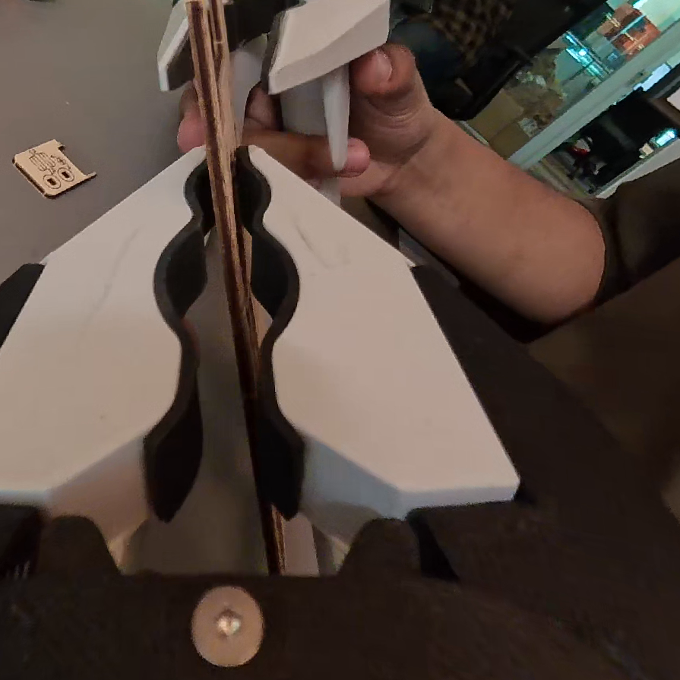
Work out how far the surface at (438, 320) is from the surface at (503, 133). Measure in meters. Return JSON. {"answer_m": 4.645}
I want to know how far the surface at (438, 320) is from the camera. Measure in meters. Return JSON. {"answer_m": 0.091}
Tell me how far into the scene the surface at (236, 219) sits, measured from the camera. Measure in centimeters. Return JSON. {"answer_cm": 12.2}
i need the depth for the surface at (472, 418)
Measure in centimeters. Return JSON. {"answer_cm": 7.9}
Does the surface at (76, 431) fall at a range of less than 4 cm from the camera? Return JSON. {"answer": false}
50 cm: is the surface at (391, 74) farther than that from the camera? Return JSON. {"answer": false}
